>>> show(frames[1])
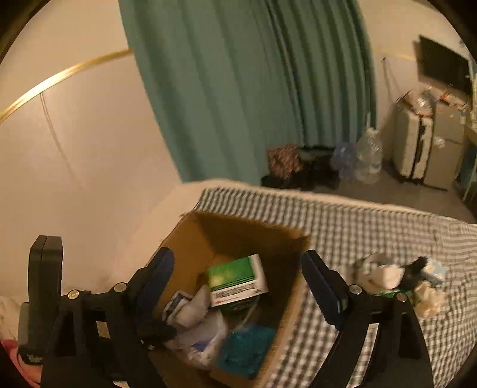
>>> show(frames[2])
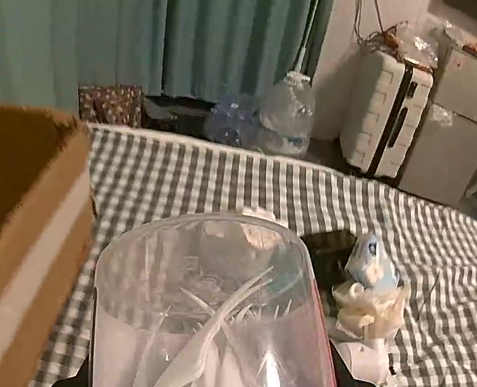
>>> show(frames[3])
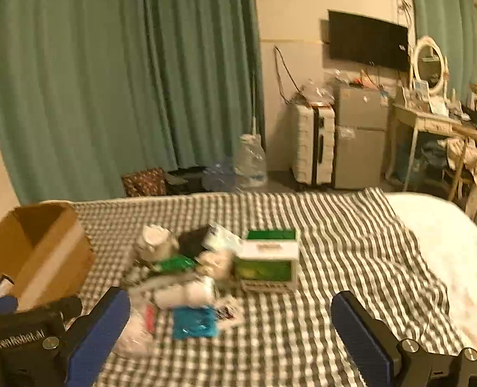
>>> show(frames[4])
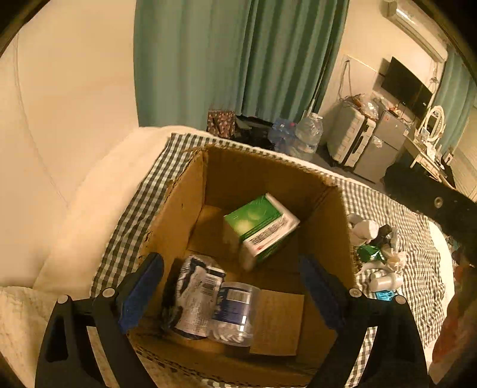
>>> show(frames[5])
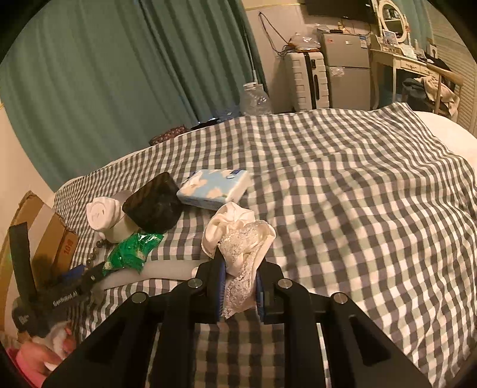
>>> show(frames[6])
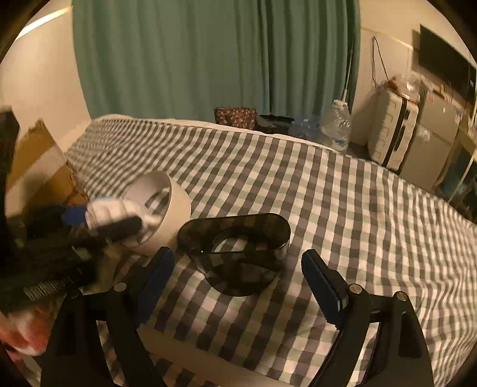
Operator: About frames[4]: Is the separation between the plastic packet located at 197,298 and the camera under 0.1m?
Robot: No
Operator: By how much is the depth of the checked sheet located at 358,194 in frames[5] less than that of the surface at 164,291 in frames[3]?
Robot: 0.222m
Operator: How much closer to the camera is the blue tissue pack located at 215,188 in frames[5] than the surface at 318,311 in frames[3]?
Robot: 0.158m
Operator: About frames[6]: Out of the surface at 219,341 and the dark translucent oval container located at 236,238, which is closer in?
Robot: The surface at 219,341
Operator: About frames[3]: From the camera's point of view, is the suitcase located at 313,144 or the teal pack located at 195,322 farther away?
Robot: The suitcase
